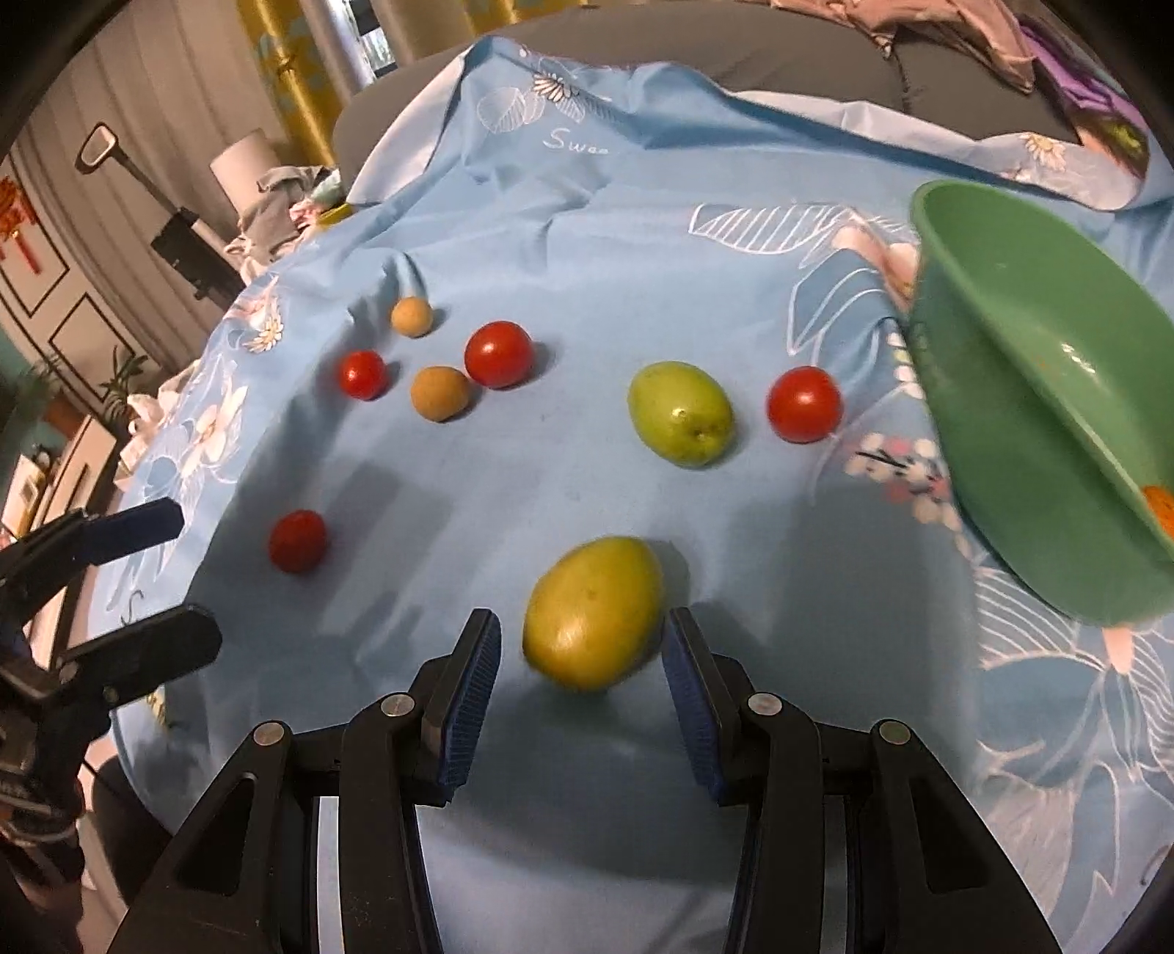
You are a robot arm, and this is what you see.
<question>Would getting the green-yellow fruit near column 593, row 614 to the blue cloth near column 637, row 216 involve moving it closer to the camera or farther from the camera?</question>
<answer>farther</answer>
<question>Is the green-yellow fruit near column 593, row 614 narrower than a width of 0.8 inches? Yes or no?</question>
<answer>no</answer>
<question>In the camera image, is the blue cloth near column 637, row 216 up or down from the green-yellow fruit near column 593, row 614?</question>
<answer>up</answer>
